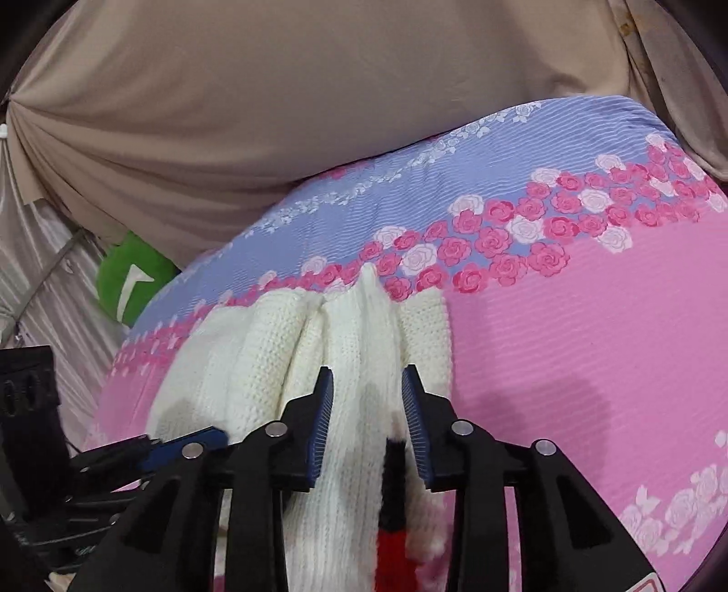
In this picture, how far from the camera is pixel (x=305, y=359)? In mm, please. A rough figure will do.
around 189 mm

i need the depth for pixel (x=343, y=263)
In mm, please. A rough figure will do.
around 314 mm

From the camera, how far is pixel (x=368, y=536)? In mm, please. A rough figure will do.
around 97 mm

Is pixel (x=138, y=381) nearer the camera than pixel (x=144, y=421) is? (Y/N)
N

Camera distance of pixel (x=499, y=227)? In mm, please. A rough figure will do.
around 230 mm

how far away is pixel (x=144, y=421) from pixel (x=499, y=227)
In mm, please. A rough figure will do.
around 589 mm

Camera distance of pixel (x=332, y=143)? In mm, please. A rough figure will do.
around 421 mm

